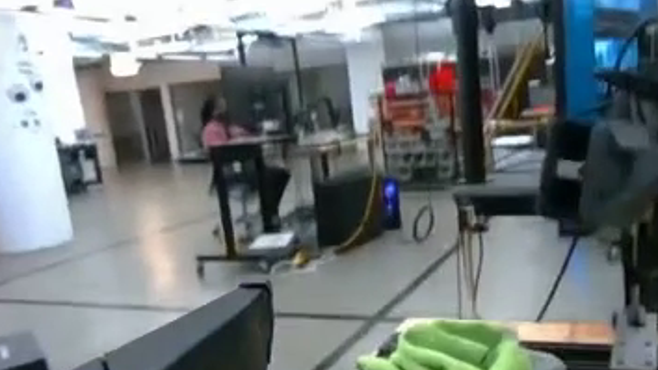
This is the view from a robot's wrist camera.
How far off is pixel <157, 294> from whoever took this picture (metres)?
I'd say 4.08 metres.
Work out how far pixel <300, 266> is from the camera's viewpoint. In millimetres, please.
That's 4337 millimetres.
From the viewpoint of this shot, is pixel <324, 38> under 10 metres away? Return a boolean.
true
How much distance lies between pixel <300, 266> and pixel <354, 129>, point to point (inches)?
Approximately 70 inches.
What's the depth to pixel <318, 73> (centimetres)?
564 centimetres.
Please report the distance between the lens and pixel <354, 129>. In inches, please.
It's 223 inches away.
